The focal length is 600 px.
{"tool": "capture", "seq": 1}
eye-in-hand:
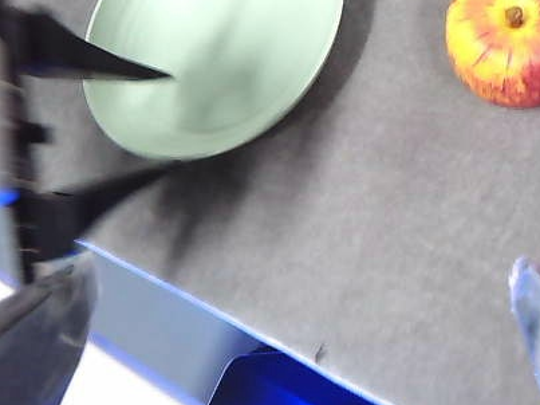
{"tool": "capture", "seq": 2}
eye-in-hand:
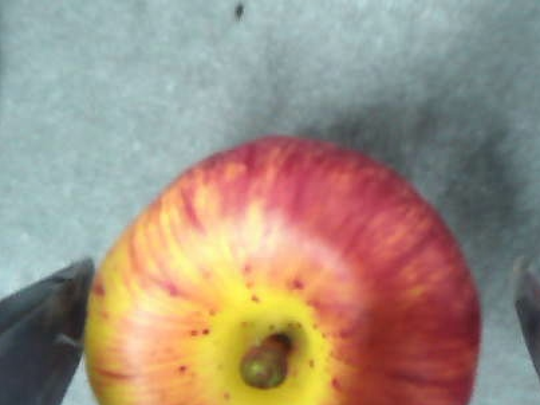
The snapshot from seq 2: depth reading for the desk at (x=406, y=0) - 157 mm
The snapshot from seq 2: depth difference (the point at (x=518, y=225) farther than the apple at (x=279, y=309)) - 54 mm
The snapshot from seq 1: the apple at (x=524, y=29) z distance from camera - 265 mm
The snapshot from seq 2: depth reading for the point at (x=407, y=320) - 91 mm
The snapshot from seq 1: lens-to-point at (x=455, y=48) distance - 284 mm
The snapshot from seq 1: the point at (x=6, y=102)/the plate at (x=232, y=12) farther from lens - the plate at (x=232, y=12)
